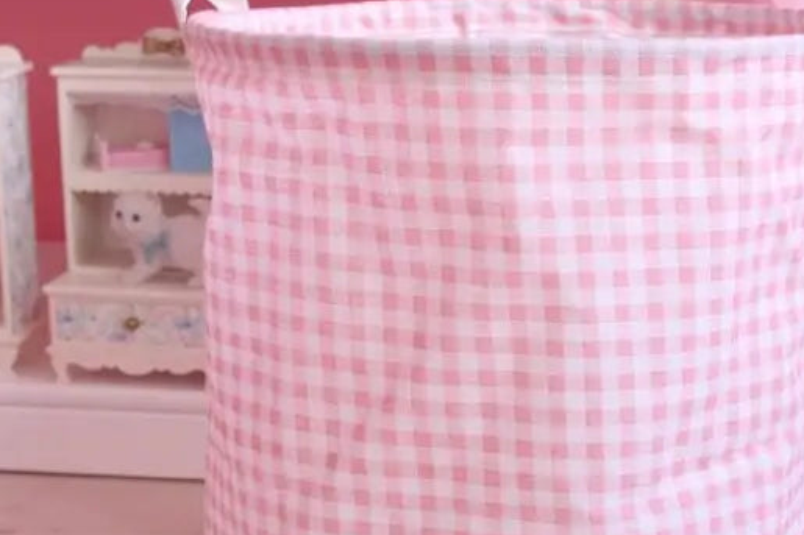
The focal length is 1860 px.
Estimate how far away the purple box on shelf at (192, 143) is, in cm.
181.5
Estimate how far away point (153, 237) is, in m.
1.883
